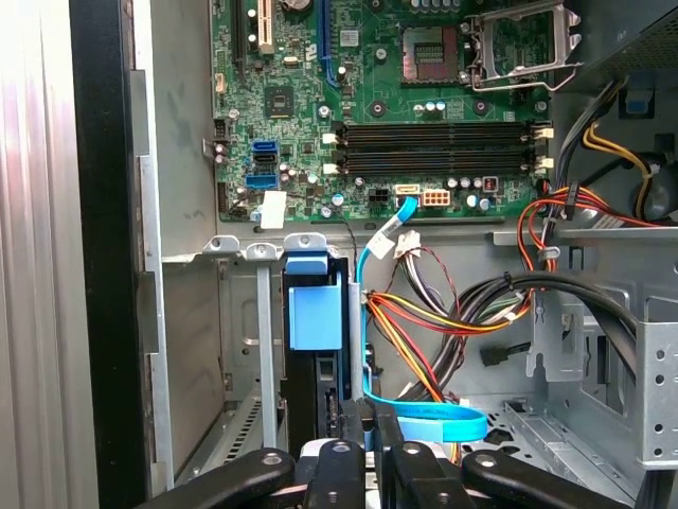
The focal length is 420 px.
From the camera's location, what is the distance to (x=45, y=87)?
0.33m

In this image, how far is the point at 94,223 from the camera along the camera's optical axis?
154 mm

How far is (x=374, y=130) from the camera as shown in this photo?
30.1cm

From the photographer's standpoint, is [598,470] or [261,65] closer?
[598,470]

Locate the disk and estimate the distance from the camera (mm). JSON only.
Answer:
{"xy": [319, 387], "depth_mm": 178}

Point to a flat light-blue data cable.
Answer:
(424, 426)

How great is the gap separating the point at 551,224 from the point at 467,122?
94 mm

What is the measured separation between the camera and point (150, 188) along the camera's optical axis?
16.0 cm

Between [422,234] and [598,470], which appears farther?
[422,234]

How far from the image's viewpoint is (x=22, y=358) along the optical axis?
13.26 inches

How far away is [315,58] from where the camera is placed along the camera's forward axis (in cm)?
30.5

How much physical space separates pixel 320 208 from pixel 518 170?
0.15m

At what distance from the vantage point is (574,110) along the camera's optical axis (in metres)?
0.31

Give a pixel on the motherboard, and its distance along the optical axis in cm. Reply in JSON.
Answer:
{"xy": [402, 105], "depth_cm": 30.6}

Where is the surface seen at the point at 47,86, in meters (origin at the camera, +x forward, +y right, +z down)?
(0.326, -0.230, -0.137)

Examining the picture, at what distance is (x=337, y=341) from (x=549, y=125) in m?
0.23

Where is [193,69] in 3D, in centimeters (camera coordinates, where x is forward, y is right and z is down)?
(27.3, -9.6, -12.5)

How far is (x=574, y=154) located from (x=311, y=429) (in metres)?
0.28

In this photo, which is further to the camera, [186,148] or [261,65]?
[261,65]

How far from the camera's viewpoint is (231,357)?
33.0 centimetres
